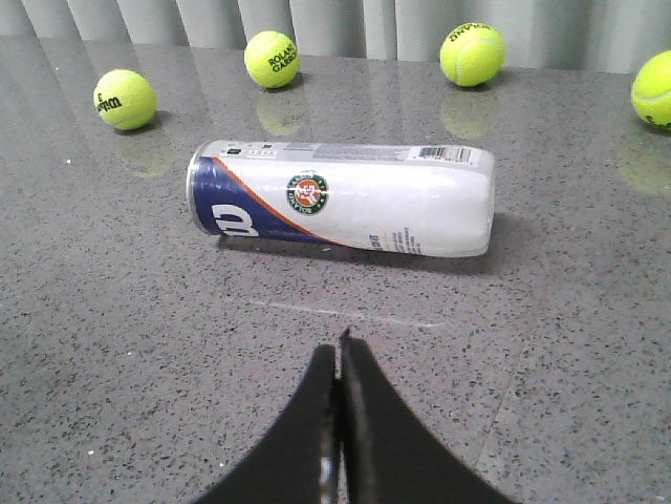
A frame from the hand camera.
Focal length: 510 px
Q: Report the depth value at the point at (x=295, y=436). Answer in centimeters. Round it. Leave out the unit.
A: 8
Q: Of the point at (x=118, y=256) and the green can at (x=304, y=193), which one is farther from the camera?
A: green can not found
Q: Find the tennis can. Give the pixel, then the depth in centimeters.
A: (x=347, y=200), 34 cm
